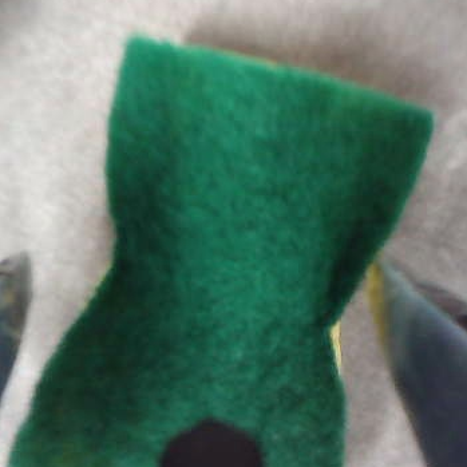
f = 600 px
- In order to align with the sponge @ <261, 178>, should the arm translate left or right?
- Right.
